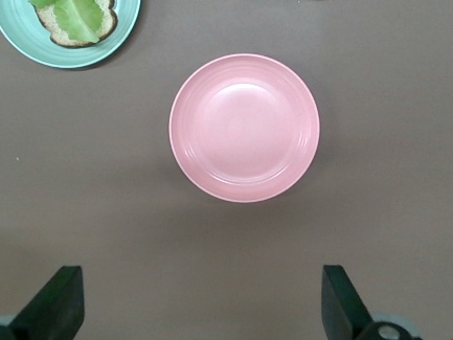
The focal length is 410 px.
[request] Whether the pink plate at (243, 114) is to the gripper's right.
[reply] Yes.
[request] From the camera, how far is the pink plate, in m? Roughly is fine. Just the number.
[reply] 0.55
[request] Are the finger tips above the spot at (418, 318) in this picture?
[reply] Yes.
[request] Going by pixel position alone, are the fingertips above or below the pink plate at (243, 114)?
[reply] Below.
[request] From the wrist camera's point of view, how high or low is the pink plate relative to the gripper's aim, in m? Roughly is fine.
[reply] 0.04 up
